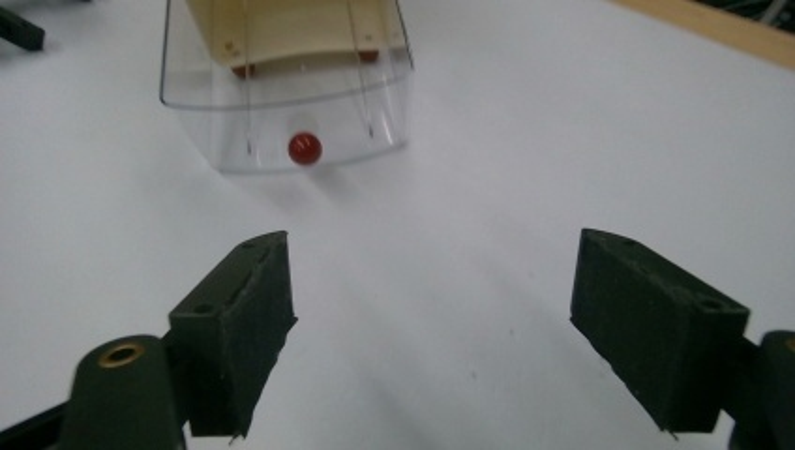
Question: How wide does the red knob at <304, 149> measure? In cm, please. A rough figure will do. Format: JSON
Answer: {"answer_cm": 2}

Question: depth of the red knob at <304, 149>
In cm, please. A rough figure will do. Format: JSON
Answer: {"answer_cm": 24}

